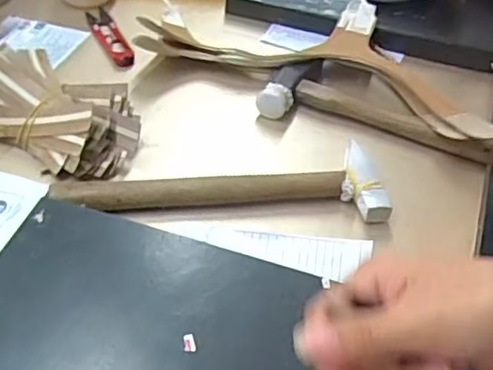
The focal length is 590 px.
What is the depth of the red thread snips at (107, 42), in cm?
61.3
